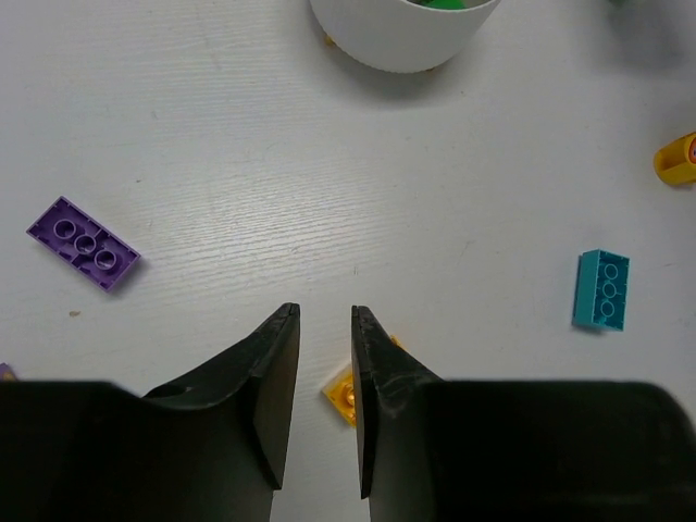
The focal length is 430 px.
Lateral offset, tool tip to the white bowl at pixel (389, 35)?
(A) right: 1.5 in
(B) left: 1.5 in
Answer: (A)
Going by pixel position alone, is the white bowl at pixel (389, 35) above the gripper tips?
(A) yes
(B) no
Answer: (A)
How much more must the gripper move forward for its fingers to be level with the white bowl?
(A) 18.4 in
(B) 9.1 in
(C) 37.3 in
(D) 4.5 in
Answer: (B)
